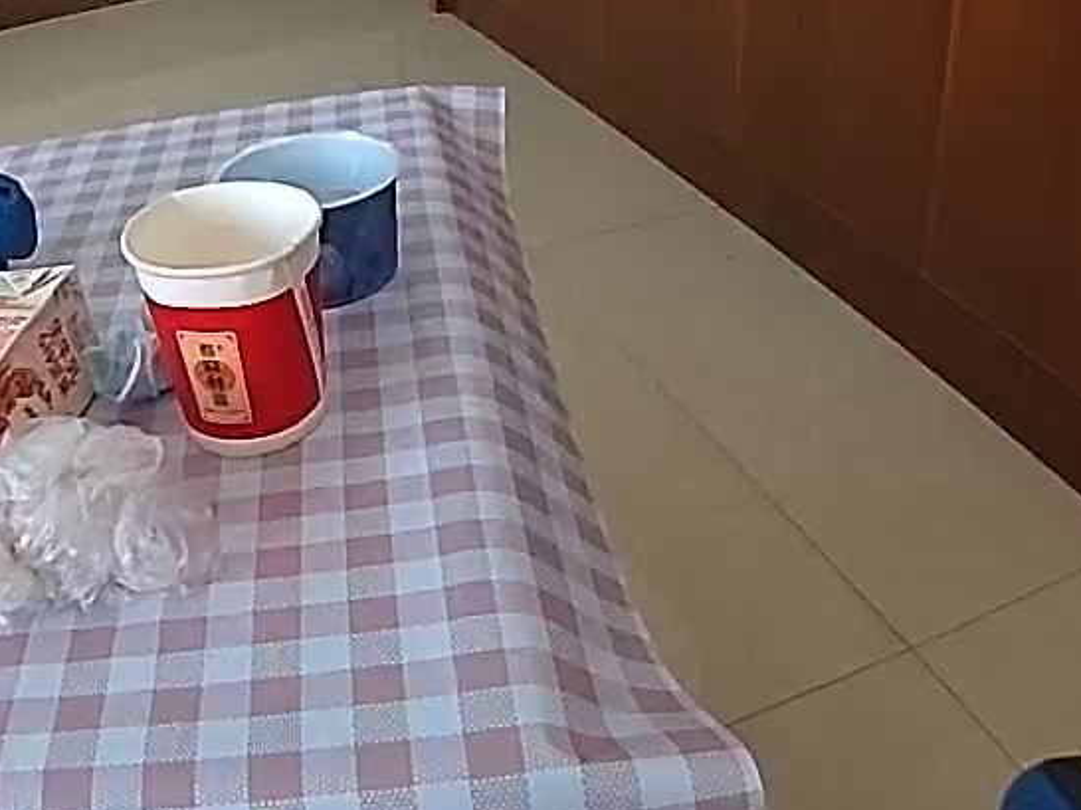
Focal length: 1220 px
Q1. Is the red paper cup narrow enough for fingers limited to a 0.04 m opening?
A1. no

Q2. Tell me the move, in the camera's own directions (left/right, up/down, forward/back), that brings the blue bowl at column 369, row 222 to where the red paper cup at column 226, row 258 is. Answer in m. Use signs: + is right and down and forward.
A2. [-0.042, 0.025, -0.081]

